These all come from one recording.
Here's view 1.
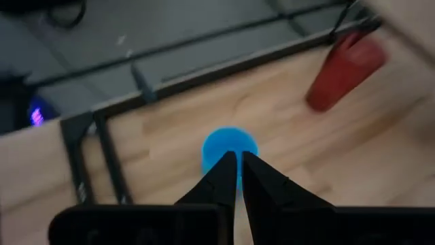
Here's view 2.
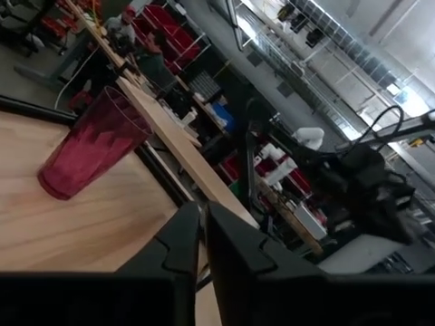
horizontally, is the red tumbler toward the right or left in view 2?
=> Left
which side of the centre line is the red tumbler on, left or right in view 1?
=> Right
